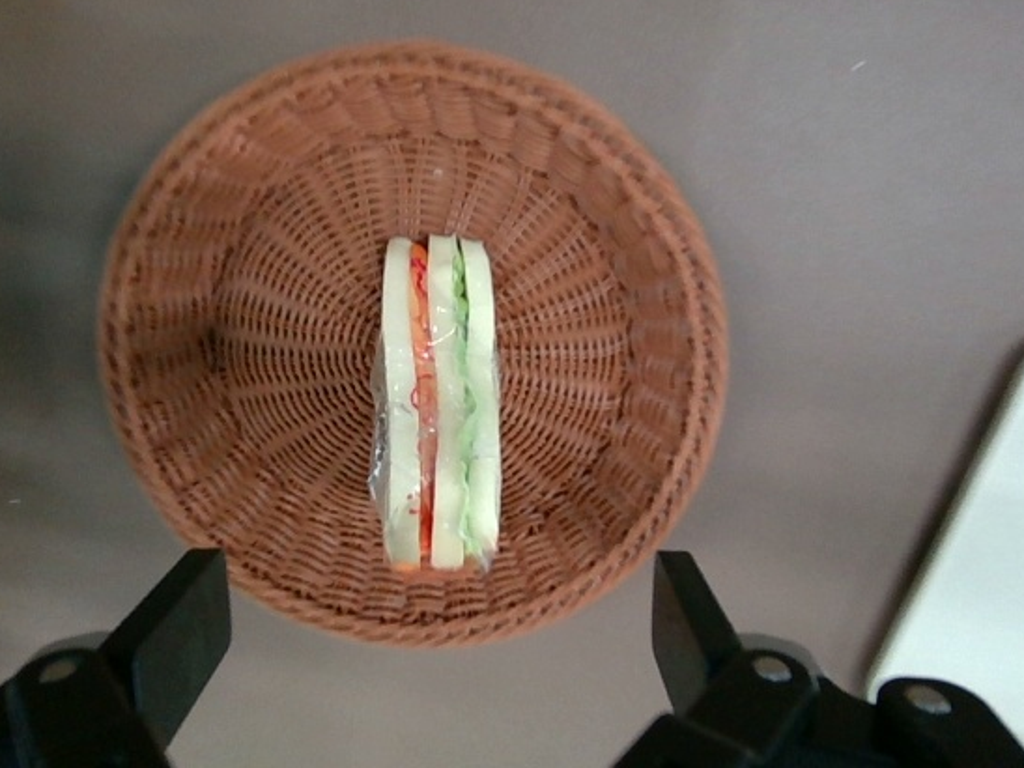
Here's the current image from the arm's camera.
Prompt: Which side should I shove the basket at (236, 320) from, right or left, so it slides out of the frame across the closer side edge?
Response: right

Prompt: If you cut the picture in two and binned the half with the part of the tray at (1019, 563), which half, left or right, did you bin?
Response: right

